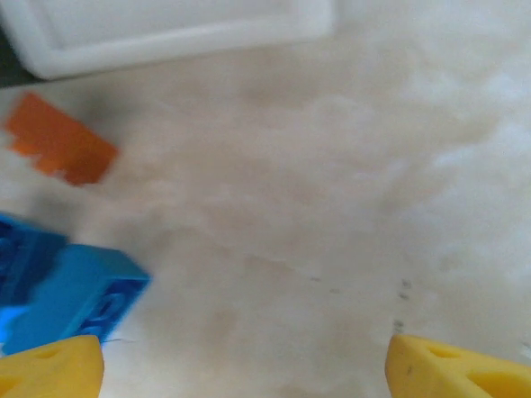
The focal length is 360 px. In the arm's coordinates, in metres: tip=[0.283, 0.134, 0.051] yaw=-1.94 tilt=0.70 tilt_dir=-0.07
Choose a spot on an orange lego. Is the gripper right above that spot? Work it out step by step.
Orange lego: pixel (64, 149)
Going straight down, the gripper lands at: (272, 335)
Offset right in the image ≈ -0.074 m
Offset up in the image ≈ 0.071 m
Image right, in the arm's axes = (cos(yaw), sin(yaw)) = (cos(-1.94), sin(-1.94)) = (-0.361, -0.933)
Image up, in the arm's axes = (-sin(yaw), cos(yaw)) = (0.933, -0.361)
Move = offset right × image right + offset up × image up = -0.074 × (-0.361, -0.933) + 0.071 × (0.933, -0.361) = (0.093, 0.043) m
Goal = tip + move = (0.283, 0.134) + (0.093, 0.043) = (0.376, 0.177) m
Distance to move = √(0.093² + 0.043²) = 0.102 m
Lined up (within 0.02 m)? 0.102 ≥ 0.02, so no
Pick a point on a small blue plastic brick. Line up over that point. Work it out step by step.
Small blue plastic brick: pixel (94, 285)
Going straight down, the gripper lands at: (272, 335)
Offset right in the image ≈ -0.056 m
Offset up in the image ≈ 0.019 m
Image right, in the arm's axes = (cos(yaw), sin(yaw)) = (cos(-1.94), sin(-1.94)) = (-0.361, -0.933)
Image up, in the arm's axes = (-sin(yaw), cos(yaw)) = (0.933, -0.361)
Move = offset right × image right + offset up × image up = -0.056 × (-0.361, -0.933) + 0.019 × (0.933, -0.361) = (0.038, 0.045) m
Goal = tip + move = (0.283, 0.134) + (0.038, 0.045) = (0.321, 0.179) m
Distance to move = √(0.038² + 0.045²) = 0.059 m
Lined up before the move (within 0.02 m)? 0.059 ≥ 0.02, so no
